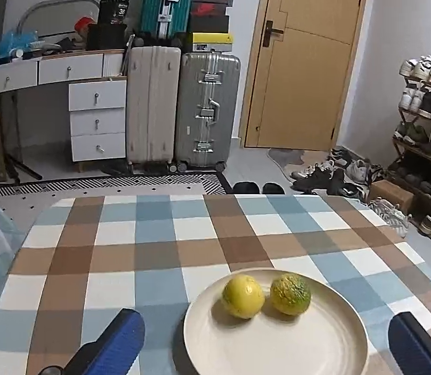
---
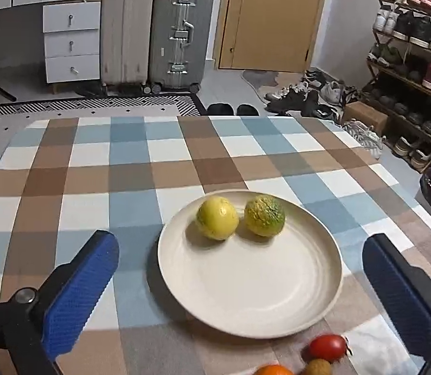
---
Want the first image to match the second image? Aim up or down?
Down
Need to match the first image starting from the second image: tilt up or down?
Up
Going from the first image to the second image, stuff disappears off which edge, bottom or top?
Top
